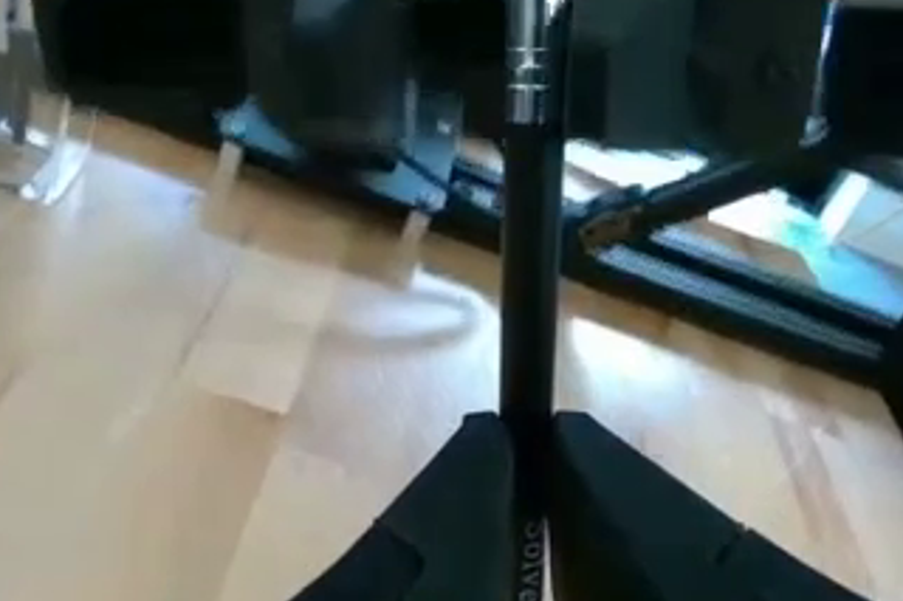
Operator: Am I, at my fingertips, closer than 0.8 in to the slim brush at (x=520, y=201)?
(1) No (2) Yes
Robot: (1) No
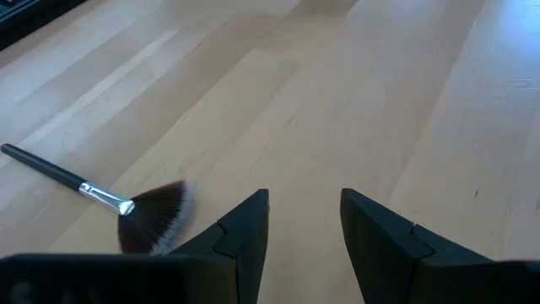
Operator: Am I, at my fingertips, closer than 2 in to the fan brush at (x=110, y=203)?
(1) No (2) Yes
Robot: (1) No
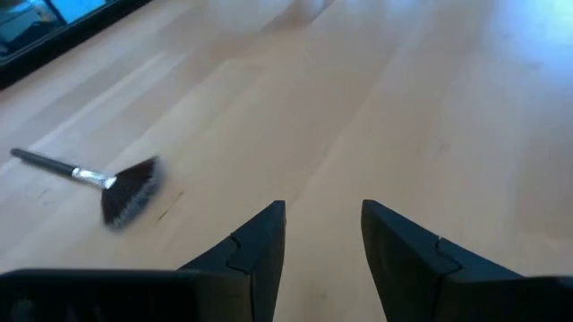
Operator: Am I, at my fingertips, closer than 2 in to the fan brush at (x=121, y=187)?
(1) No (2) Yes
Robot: (1) No
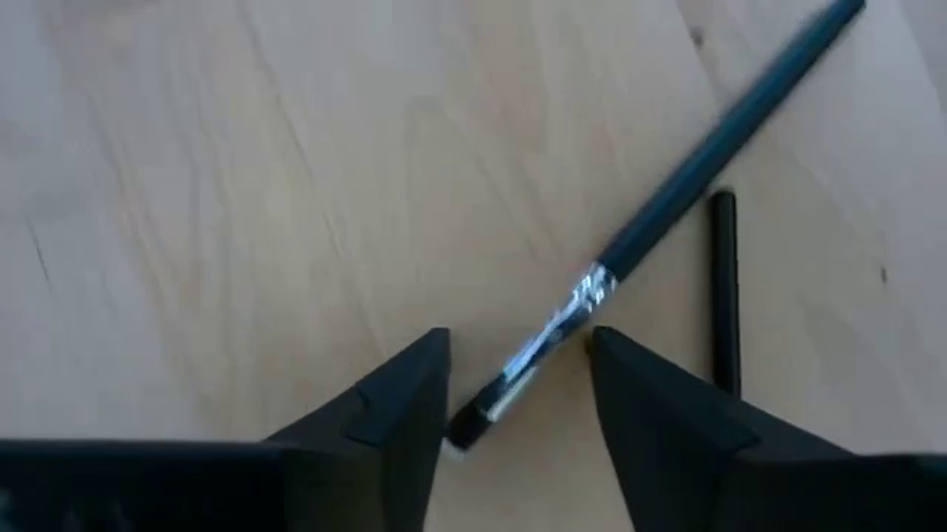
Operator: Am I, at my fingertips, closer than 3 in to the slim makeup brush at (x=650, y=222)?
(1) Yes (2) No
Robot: (1) Yes
